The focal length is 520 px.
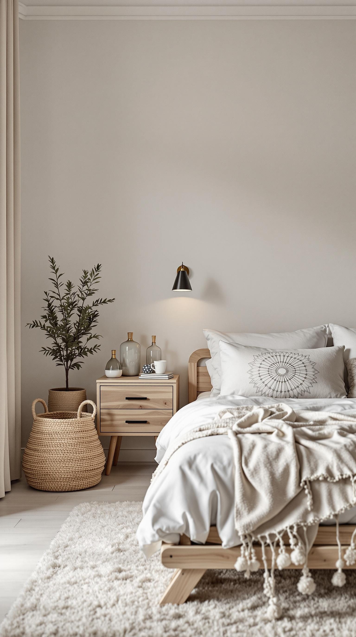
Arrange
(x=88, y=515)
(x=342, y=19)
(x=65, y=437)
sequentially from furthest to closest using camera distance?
(x=342, y=19)
(x=65, y=437)
(x=88, y=515)

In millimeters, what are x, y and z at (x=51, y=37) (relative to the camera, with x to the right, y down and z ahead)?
(-893, -1990, 3664)

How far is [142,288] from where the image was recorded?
3.68 metres

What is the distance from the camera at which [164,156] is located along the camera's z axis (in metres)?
3.67

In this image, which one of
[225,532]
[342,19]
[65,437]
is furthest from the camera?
[342,19]

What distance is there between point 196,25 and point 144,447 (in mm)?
3009

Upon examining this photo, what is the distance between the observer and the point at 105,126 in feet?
12.1

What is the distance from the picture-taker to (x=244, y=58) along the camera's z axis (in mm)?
3656

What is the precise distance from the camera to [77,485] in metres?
3.05

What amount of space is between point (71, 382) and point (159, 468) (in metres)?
1.82

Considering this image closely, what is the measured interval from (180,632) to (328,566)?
0.51 m

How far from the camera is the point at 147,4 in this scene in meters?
3.54

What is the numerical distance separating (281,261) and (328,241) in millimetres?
357

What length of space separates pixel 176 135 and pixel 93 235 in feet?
3.01

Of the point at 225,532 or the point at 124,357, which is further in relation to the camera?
the point at 124,357

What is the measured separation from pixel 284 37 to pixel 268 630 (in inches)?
143

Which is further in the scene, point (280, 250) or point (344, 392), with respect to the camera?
point (280, 250)

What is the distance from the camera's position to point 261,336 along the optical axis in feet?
11.0

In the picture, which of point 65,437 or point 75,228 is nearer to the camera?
point 65,437

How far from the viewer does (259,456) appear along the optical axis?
67.2 inches

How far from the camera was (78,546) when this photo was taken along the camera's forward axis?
7.34 feet

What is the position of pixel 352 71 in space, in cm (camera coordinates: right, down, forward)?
(123, -174, 365)

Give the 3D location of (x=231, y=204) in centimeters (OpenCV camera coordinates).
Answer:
(38, -81, 366)
